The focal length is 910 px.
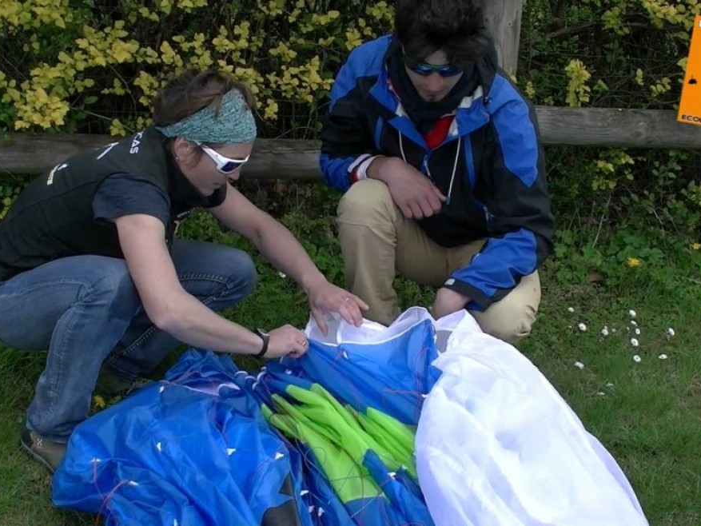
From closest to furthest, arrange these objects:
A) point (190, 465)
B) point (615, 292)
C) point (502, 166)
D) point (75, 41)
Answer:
point (190, 465)
point (502, 166)
point (75, 41)
point (615, 292)

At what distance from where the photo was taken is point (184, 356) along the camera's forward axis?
3028 millimetres

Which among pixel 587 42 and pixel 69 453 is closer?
pixel 69 453

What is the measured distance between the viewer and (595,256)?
14.8 feet

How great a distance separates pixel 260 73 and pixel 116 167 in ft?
5.12

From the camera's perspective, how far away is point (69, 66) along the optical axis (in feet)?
11.9

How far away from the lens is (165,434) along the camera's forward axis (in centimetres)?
255

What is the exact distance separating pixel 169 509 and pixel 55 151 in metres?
1.98

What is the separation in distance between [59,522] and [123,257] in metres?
0.81

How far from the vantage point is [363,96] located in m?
3.29

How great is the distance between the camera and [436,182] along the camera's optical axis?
330cm

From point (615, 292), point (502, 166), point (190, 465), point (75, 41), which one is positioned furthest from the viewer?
point (615, 292)

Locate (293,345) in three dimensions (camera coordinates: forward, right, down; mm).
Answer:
(2742, -172, 250)

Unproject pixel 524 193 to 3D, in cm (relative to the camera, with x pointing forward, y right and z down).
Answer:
(304, 58, -23)

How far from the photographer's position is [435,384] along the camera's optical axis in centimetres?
257

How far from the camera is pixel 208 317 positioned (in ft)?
8.41

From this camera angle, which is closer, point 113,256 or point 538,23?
point 113,256

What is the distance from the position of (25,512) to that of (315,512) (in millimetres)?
913

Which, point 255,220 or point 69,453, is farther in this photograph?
point 255,220

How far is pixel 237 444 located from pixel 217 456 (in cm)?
8

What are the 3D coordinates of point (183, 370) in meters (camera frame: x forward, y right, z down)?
(2.97, -0.55, 0.35)

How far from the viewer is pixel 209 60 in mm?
3770

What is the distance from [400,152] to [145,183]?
110 centimetres
